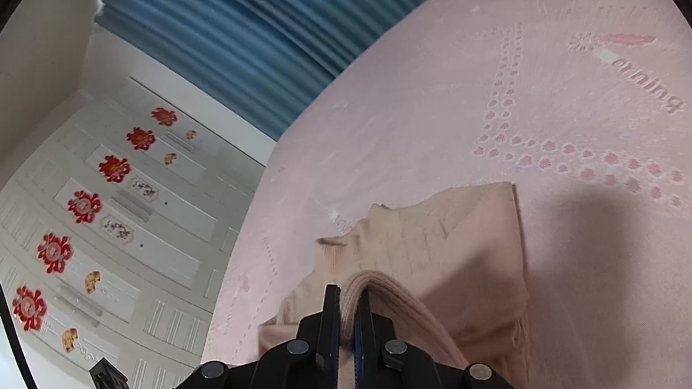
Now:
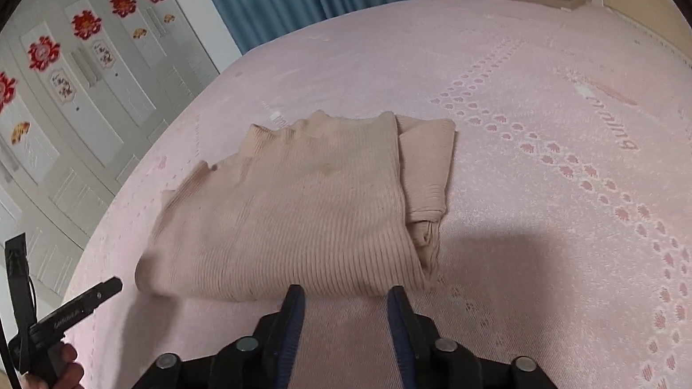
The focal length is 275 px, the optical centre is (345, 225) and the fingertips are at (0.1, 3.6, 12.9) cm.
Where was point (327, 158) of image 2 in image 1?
[400, 264]
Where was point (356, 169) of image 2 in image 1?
[434, 275]
